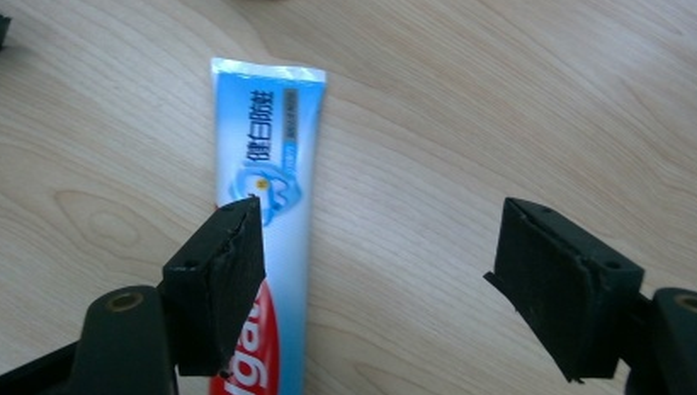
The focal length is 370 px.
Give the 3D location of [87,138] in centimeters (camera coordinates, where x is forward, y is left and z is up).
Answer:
(18.1, 12.9, 2.9)

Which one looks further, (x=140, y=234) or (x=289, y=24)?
(x=289, y=24)

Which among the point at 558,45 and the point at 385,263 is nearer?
the point at 385,263

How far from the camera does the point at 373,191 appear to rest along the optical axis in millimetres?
197

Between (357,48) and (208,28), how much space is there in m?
0.083

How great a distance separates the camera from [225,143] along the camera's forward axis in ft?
0.560

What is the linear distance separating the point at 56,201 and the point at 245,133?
3.77 inches

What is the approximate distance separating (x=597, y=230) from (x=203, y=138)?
0.735ft

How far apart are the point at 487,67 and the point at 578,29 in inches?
2.85

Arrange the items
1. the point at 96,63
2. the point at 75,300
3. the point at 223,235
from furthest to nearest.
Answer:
the point at 96,63
the point at 75,300
the point at 223,235

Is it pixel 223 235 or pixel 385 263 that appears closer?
pixel 223 235

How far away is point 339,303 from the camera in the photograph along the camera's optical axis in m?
0.184

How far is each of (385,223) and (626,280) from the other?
133 mm

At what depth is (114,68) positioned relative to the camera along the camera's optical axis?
18.9cm

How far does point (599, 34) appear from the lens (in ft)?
0.775

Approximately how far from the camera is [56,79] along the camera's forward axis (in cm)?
18.4

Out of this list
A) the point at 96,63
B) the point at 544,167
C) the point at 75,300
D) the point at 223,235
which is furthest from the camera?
the point at 544,167

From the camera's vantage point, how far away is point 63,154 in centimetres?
17.8

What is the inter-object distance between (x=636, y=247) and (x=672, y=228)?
2.8 centimetres

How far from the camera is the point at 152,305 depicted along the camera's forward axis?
2.54 inches

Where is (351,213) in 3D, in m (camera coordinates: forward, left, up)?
(0.193, -0.001, -0.008)

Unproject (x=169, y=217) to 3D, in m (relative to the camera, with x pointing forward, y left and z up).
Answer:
(0.179, 0.087, -0.010)

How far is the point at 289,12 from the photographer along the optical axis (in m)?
0.209
